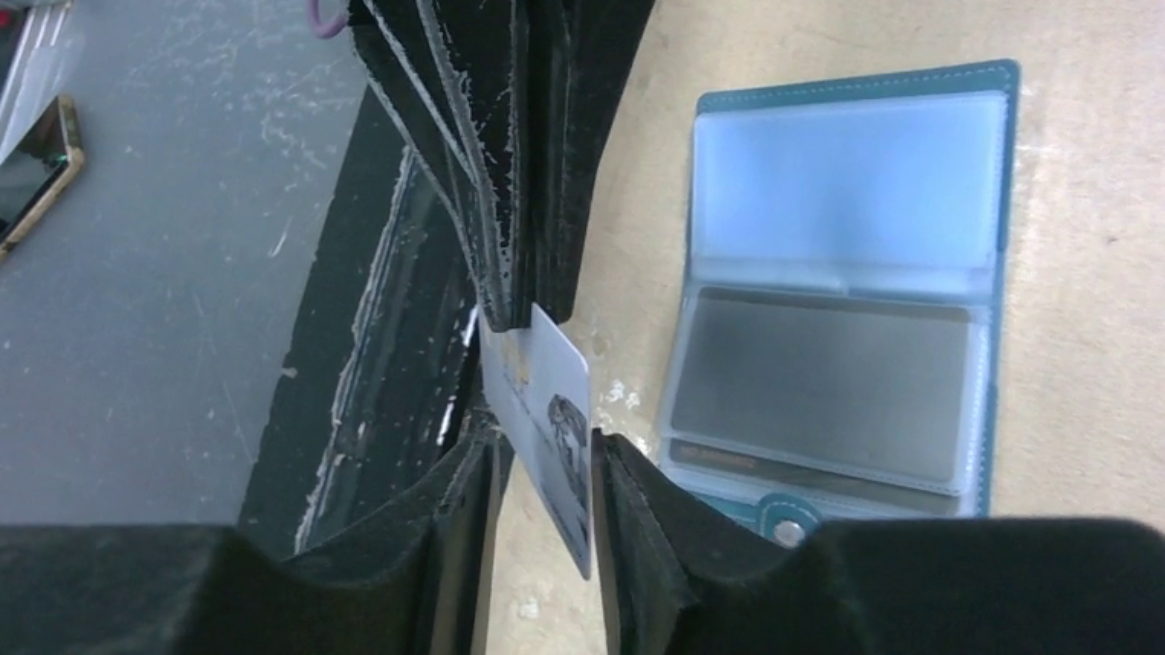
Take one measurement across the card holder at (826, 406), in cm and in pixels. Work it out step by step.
Real span ≈ 10.0 cm
Edge pixels: (684, 282), (1001, 305)
Apparent span = √((1001 - 684)² + (305 - 282)²) = 318 px
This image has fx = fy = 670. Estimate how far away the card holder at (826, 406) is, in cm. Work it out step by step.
Depth = focal length · real span / apparent span = 670 · 10.0 / 318 = 21.1 cm
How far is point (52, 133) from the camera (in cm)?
51.4
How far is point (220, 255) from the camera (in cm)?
39.7
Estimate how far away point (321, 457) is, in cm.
32.4
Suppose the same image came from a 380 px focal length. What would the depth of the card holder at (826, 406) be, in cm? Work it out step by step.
Depth = focal length · real span / apparent span = 380 · 10.0 / 318 = 11.9 cm
